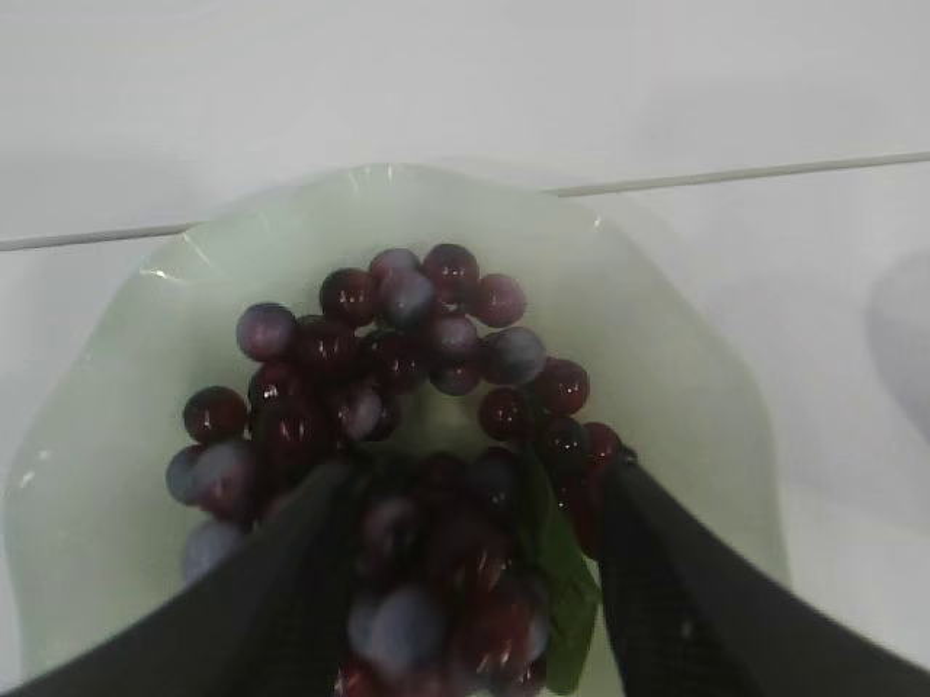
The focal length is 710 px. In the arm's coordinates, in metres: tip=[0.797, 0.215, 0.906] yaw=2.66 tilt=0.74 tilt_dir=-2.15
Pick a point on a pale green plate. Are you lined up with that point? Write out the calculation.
Pale green plate: pixel (95, 526)
Where the gripper would land if lowered straight down: (452, 539)
Gap right in the picture ~ -0.101 m
Gap up in the picture ~ 0.005 m
Picture right, in the arm's axes = (cos(yaw), sin(yaw)) = (cos(2.66), sin(2.66)) = (-0.886, 0.463)
Picture up, in the arm's axes = (-sin(yaw), cos(yaw)) = (-0.463, -0.886)
Move = gap right * picture right + gap up * picture up = -0.101 * (-0.886, 0.463) + 0.005 * (-0.463, -0.886) = (0.087, -0.051) m
Goal = tip + move = (0.797, 0.215) + (0.087, -0.051) = (0.884, 0.164) m
Length of the move = sqrt(0.087**2 + (-0.051)**2) = 0.101 m
Lined up (within 0.02 m)? 0.101 >= 0.02, so no
